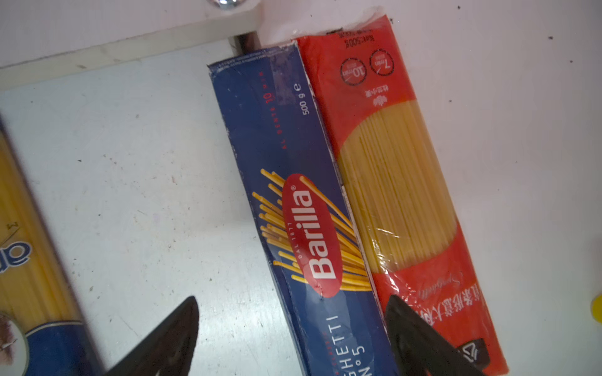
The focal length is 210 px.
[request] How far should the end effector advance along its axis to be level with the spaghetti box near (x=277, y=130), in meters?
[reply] 0.091 meters
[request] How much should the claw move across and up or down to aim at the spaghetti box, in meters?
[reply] 0.007 meters to the left / 0.053 meters up
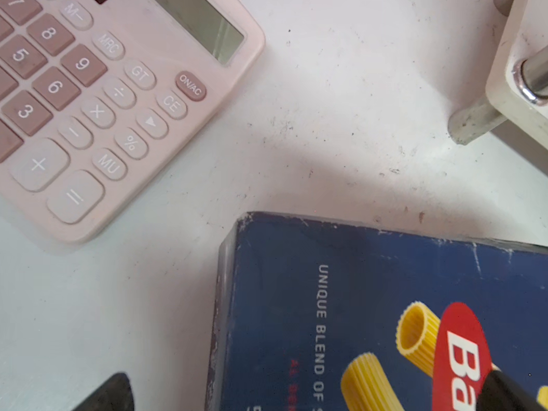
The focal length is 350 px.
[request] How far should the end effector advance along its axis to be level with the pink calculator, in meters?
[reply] 0.124 meters
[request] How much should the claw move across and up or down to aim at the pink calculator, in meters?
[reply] 0.114 meters to the left / 0.065 meters up
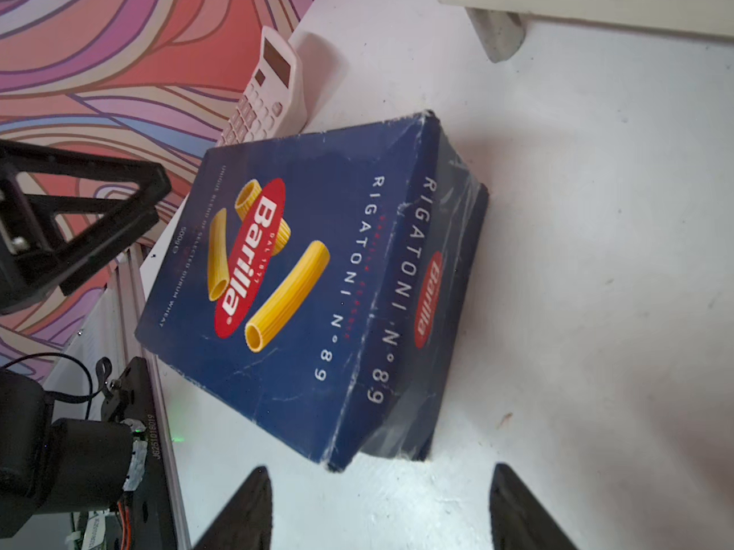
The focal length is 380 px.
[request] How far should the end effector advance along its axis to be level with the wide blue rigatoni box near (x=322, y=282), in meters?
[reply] 0.092 meters
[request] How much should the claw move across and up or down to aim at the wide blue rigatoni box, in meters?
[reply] 0.022 meters to the left / 0.003 meters up
